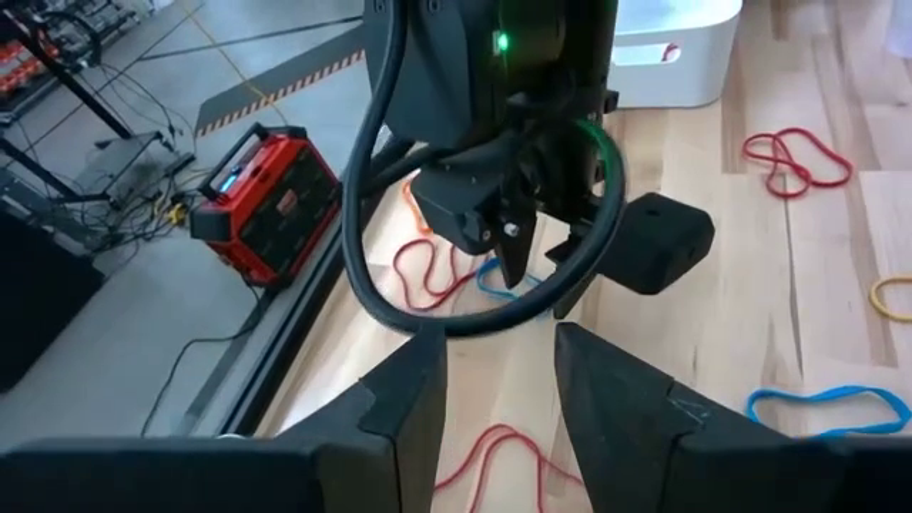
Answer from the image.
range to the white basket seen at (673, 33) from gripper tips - 37cm
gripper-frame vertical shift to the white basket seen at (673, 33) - up: 10cm
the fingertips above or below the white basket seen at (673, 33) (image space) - below
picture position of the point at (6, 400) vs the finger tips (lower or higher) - lower
